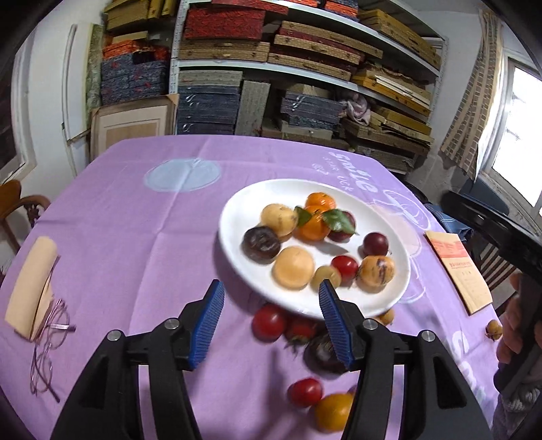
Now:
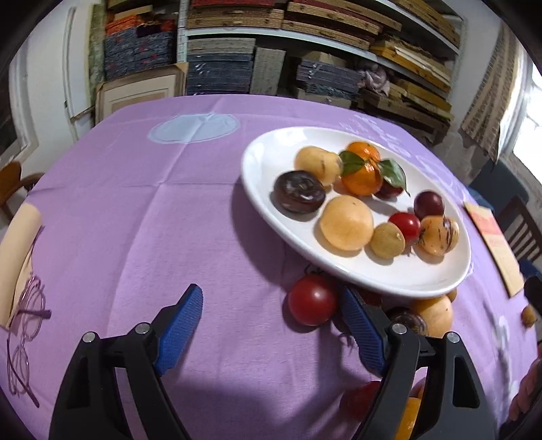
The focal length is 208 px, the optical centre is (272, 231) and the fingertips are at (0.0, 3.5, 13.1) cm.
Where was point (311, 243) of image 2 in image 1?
[266, 283]
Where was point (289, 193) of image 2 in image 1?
[253, 245]
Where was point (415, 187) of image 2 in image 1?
[367, 227]
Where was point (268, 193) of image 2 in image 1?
[238, 245]
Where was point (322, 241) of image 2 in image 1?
[274, 281]
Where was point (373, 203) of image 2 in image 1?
[324, 246]
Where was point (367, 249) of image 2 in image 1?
[311, 285]
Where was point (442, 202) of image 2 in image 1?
[387, 241]
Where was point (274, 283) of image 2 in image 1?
[243, 309]
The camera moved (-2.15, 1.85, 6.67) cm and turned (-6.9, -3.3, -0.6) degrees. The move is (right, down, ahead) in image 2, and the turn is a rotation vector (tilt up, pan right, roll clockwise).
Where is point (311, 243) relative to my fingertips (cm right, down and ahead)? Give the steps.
In image 1: (266, 283)
Lens distortion: small
With the camera's turn undone = (266, 283) rotated by (6.9, 3.3, 0.6) degrees = (278, 257)
Parallax in x = 278 - 311 = -33 px
Pixels from centre = 278 - 272 = 6 px
Depth = (focal length * move right - pixels from centre * move ahead) / parallax = (208 * (-2.15) - 6 * 6.67) / (-33) = (-447.2 - 40.02) / (-33) = -487.22 / (-33) = 14.8 cm
Right of the camera = (x - centre x) * depth / focal length = (311 - 272) * 14.8 / 208 = 2.8 cm
Down from the camera = (y - centre y) * depth / focal length = (243 - 231) * 14.8 / 208 = 0.9 cm
Offset = (right, down, depth) - fingertips = (2.8, 0.9, 14.8) - (0.0, 3.5, 13.1) = (2.8, -2.6, 1.7) cm
Between the fingers? no
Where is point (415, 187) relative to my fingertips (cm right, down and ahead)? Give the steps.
In image 1: (367, 227)
Lens distortion: too large to triangulate
Depth by eye ~ 23.9 cm
Right of the camera ~ 20.2 cm
Down from the camera ~ -6.2 cm
Offset = (right, down, depth) - fingertips = (20.2, -6.2, 23.9) - (0.0, 3.5, 13.1) = (20.2, -9.7, 10.8) cm
Between the fingers? no
